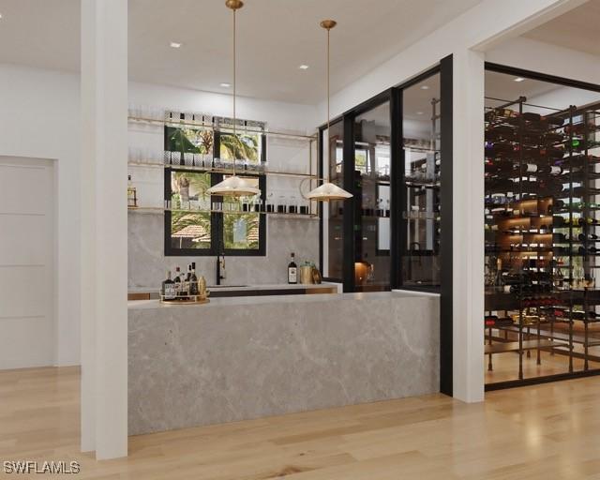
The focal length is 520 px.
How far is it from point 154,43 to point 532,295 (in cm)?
417

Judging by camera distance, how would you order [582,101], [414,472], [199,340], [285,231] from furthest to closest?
1. [285,231]
2. [582,101]
3. [199,340]
4. [414,472]

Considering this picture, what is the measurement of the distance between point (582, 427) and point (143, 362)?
3.01m

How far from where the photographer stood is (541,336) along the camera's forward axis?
483 centimetres

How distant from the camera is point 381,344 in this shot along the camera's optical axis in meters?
4.21

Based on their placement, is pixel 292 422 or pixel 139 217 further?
pixel 139 217

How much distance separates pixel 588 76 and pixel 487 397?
3.18 metres

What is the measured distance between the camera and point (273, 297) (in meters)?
4.25

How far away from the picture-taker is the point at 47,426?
141 inches

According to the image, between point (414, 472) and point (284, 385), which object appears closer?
point (414, 472)

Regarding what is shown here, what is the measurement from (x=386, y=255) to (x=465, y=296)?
4.33ft

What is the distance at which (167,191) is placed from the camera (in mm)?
5852

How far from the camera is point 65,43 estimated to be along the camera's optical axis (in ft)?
15.6

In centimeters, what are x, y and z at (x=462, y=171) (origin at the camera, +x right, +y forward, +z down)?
(131, 418, -56)

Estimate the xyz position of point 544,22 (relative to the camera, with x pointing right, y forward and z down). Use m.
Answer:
(1.83, 3.87, -1.62)

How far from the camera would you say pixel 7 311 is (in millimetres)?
5414

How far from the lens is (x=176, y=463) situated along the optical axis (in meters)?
2.95

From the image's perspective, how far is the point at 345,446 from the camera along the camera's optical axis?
3.22m

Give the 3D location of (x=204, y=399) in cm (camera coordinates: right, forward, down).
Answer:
(-66, 360, 111)

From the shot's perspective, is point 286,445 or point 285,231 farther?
point 285,231

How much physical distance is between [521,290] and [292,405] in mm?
2361

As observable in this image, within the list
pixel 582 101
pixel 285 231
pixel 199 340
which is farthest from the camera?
pixel 285 231

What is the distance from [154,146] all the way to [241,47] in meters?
1.69
